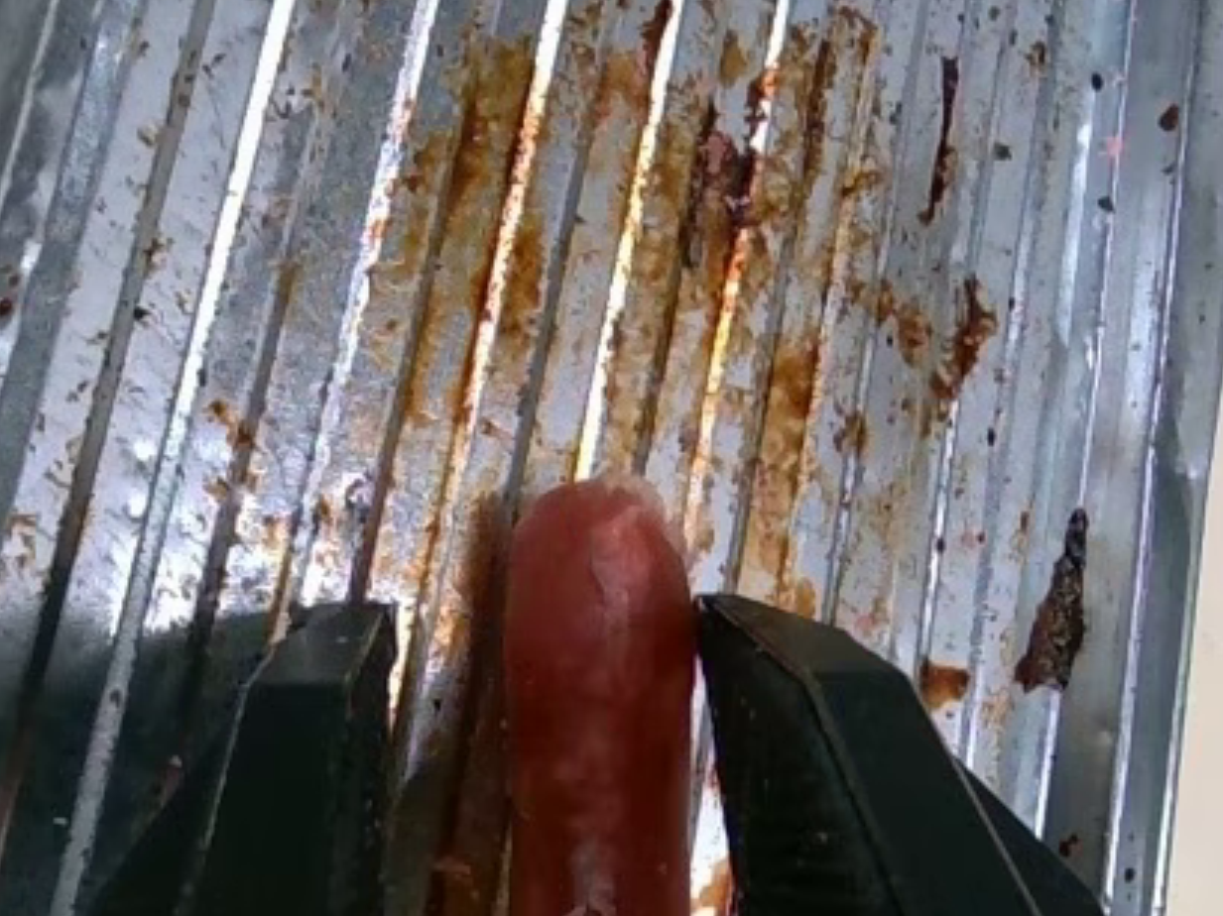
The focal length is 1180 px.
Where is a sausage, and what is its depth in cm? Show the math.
Location: (599, 724)
Edges: (509, 868), (687, 869)
Apparent span = sqrt((687 - 509)**2 + (869 - 868)**2) = 178 px
True span ~ 1.5 cm
Depth = focal length * true span / apparent span = 1180 * 1.5 / 178 = 9.9 cm
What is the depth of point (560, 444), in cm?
11.5
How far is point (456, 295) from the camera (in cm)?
11.1
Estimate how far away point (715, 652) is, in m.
0.100
